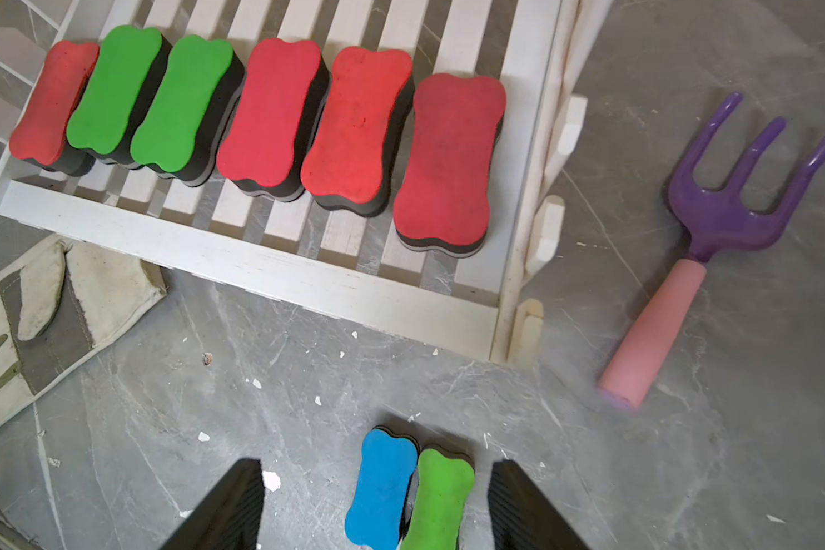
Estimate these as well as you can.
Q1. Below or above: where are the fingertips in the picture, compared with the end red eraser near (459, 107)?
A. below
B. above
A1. A. below

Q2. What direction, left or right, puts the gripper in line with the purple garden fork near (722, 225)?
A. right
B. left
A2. A. right

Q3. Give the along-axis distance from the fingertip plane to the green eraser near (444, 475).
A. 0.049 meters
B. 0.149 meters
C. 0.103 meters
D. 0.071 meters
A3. C. 0.103 meters

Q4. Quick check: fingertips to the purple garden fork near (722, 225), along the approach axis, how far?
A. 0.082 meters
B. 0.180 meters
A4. B. 0.180 meters

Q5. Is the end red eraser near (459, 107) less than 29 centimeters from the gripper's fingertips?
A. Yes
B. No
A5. A. Yes

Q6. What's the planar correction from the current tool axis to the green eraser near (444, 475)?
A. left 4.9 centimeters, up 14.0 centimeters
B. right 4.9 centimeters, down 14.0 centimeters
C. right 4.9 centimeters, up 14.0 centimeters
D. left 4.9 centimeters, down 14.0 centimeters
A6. B. right 4.9 centimeters, down 14.0 centimeters

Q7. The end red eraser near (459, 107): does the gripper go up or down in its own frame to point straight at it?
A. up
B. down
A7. A. up

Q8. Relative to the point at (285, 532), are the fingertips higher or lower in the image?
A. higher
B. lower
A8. A. higher

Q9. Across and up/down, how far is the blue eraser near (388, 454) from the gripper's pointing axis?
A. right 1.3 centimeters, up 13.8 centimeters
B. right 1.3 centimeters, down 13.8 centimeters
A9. B. right 1.3 centimeters, down 13.8 centimeters

